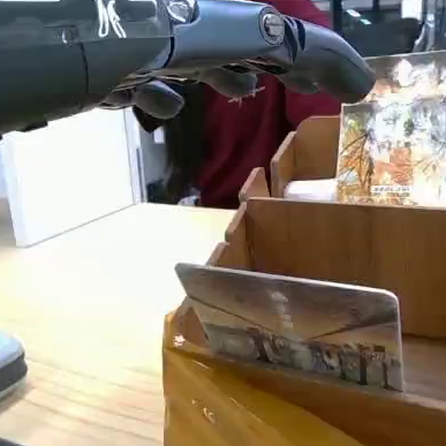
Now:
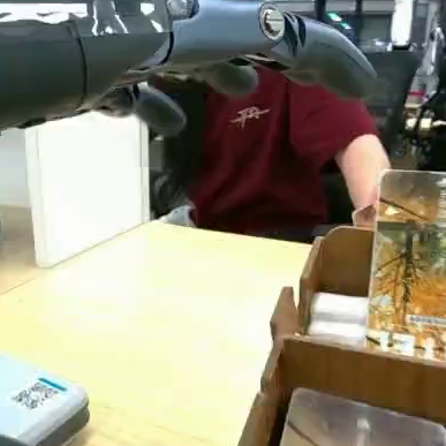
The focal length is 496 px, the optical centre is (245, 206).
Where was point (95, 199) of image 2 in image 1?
[76, 178]
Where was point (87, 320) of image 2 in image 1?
[54, 290]
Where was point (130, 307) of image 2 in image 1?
[102, 276]
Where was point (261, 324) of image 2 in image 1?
hidden
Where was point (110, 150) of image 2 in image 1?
[90, 128]
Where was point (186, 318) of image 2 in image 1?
[156, 283]
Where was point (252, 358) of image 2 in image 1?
hidden
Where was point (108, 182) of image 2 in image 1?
[91, 161]
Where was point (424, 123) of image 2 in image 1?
hidden
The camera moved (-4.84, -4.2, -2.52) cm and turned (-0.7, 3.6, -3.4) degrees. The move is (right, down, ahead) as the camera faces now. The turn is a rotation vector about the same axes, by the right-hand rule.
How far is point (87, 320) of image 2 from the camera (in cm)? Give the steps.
In image 1: (54, 290)
Lens distortion: small
With the camera's turn undone = (54, 290) rotated by (0.7, -3.6, 3.4) degrees = (13, 273)
Shift in x = 13 − 87 = -74 px
Pixels from centre = 13 − 245 = -232 px
Depth = (focal length × move right − pixels from centre × move ahead) / shift = (496 × (-4.84) − (-232) × (-2.52)) / (-74) = (-2400.64 − 584.64) / (-74) = -2985.28 / (-74) = 40.3 cm
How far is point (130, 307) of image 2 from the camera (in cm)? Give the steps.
In image 1: (102, 276)
Lens distortion: small
With the camera's turn undone = (102, 276) rotated by (0.7, -3.6, 3.4) degrees = (64, 262)
Shift in x = 64 − 130 = -66 px
Pixels from centre = 64 − 245 = -181 px
Depth = (focal length × move right − pixels from centre × move ahead) / shift = (496 × (-4.84) − (-181) × (-2.52)) / (-66) = (-2400.64 − 456.12) / (-66) = -2856.76 / (-66) = 43.3 cm
